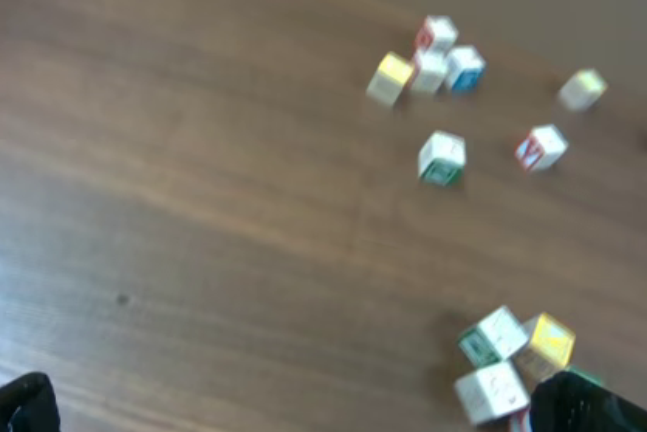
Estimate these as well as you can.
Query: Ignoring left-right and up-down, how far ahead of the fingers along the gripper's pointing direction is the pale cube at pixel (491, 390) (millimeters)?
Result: 174 mm
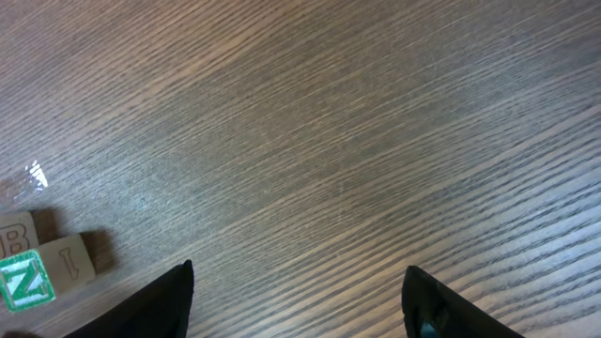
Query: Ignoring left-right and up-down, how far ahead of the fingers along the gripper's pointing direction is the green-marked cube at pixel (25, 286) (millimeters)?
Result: 49 mm
